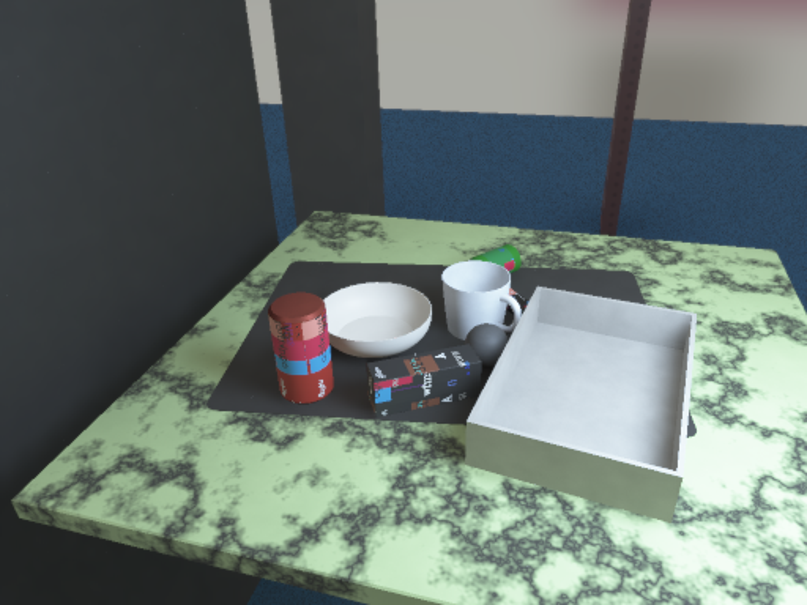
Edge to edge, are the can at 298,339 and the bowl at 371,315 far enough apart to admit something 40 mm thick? No.
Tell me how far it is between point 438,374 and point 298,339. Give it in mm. 166 mm.
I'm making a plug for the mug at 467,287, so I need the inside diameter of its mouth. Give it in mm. 91 mm.
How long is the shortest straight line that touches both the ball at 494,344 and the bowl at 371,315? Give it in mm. 54 mm.
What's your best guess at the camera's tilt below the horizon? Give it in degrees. 30 degrees.
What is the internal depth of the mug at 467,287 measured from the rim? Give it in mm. 76 mm.
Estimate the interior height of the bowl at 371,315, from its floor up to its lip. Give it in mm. 42 mm.
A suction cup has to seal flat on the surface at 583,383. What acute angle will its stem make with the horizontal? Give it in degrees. 90 degrees.
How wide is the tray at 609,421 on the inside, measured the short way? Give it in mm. 193 mm.
